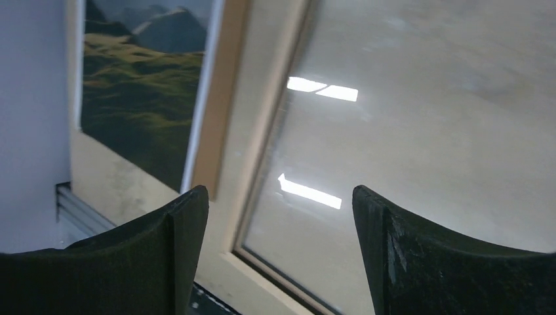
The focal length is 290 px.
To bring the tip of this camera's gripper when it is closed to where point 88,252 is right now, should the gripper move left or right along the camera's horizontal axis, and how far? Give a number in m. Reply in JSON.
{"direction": "left", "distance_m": 0.042}

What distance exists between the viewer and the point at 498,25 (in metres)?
0.206

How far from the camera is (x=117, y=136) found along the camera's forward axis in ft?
1.538

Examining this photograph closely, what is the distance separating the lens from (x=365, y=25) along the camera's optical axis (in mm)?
251

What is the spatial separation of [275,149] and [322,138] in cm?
5.9

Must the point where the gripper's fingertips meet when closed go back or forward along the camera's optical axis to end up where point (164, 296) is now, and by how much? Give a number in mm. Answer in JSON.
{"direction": "back", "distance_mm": 55}

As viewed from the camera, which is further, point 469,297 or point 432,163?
point 432,163

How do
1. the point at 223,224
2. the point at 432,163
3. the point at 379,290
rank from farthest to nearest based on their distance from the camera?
1. the point at 223,224
2. the point at 432,163
3. the point at 379,290

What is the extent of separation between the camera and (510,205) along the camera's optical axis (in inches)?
8.72

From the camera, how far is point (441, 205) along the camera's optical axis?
246 mm

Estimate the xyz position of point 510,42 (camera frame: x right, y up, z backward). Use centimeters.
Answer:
(16.5, 8.7, -20.4)

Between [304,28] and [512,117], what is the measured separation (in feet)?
0.632

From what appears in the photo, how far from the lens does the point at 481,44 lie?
21.3 centimetres

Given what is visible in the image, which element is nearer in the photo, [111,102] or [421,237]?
[421,237]

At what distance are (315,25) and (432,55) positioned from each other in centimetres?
11.0

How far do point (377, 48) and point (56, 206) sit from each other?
725 millimetres

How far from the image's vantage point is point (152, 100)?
41.0 centimetres

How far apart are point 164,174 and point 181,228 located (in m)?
0.344

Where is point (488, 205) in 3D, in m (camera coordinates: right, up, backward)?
(0.166, -0.035, -0.229)

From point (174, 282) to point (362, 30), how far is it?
24.7cm

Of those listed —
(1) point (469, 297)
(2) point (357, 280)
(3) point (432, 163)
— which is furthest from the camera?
(2) point (357, 280)

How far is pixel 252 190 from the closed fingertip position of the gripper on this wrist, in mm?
203

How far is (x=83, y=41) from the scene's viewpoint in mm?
473

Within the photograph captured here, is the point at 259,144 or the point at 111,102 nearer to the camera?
the point at 259,144

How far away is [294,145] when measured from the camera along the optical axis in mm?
309

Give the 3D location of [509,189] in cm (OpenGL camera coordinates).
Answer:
(17.6, -2.1, -22.0)

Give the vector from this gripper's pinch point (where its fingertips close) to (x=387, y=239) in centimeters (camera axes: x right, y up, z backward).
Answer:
(3.9, -1.3, 4.8)
